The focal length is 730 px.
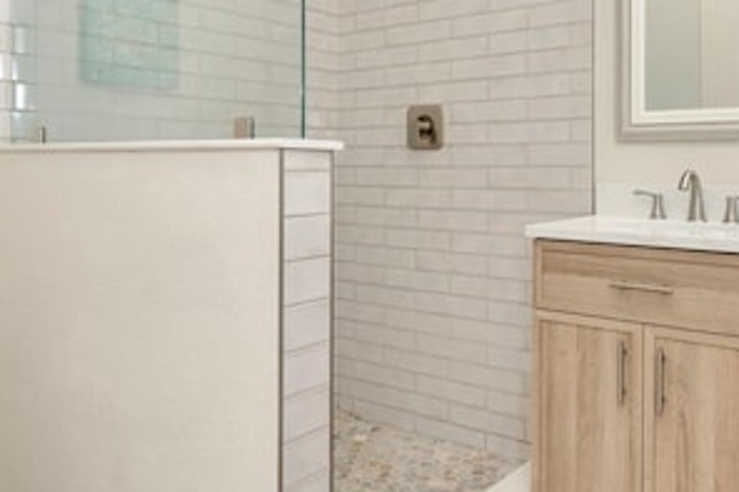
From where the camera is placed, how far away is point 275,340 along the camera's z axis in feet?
4.56

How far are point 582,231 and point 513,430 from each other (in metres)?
1.01

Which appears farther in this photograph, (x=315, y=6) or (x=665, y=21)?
(x=315, y=6)

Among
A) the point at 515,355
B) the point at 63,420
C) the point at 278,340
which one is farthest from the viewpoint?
the point at 515,355

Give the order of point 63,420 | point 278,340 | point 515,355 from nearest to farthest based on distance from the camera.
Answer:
point 278,340 → point 63,420 → point 515,355

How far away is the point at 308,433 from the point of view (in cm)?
146

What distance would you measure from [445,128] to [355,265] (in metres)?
0.71

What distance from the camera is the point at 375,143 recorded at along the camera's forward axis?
9.70 feet

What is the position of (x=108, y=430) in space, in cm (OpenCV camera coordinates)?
(-59, 41, 178)

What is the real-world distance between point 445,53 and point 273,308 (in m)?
1.63

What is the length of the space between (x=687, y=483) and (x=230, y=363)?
115cm

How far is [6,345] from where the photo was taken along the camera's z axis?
83.0 inches

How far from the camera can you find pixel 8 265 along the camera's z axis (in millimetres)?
2068

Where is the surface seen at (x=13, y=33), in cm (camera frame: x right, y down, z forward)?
(-103, -62, 213)

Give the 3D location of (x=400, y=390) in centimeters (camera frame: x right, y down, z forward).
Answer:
(13, 56, 298)

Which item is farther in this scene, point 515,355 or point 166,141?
point 515,355

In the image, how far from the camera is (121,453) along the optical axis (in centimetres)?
175

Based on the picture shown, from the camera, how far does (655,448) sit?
1858mm

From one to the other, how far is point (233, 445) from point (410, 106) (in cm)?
167

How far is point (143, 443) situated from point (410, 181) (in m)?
1.51

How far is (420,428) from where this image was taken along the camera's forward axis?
9.63 ft

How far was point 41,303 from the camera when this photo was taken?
196 cm
